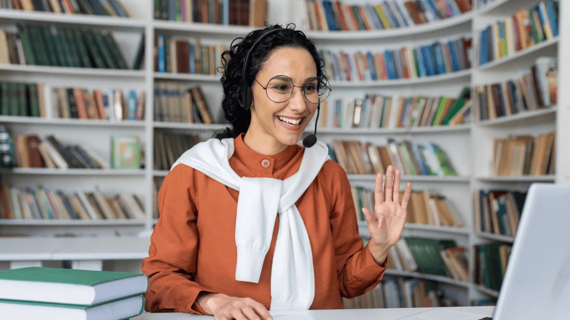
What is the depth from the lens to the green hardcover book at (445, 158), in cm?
355.9
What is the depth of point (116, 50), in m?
3.516
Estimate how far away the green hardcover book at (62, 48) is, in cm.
341.8
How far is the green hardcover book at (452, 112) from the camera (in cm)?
346.3
